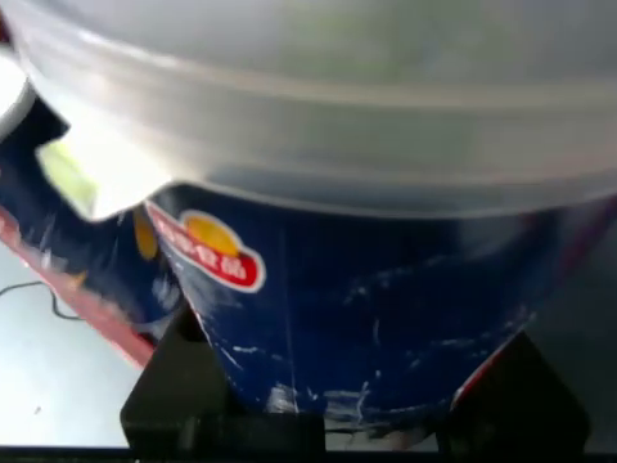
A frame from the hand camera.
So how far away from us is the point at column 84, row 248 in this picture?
The point at column 84, row 248 sits about 0.226 m away.
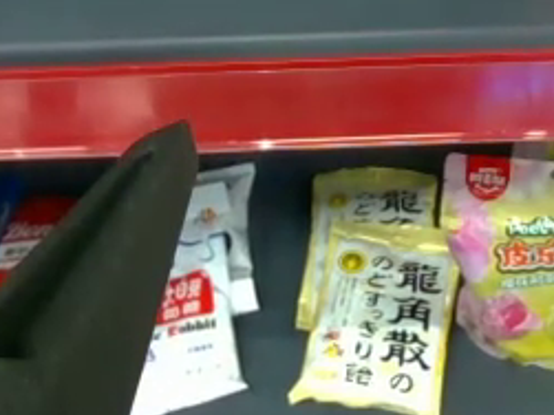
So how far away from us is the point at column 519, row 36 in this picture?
The point at column 519, row 36 sits about 0.292 m away.
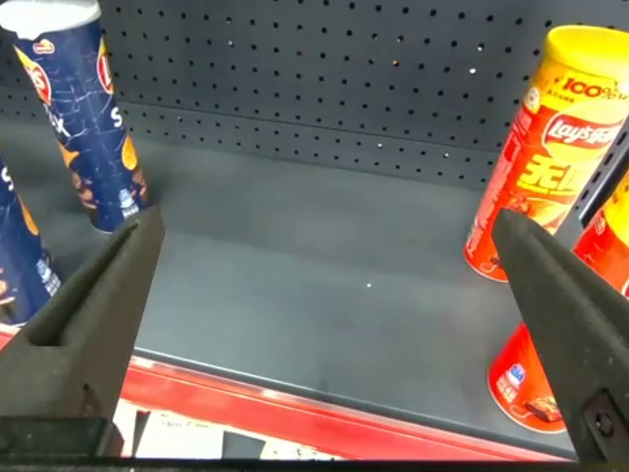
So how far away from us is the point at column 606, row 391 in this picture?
The point at column 606, row 391 sits about 0.080 m away.
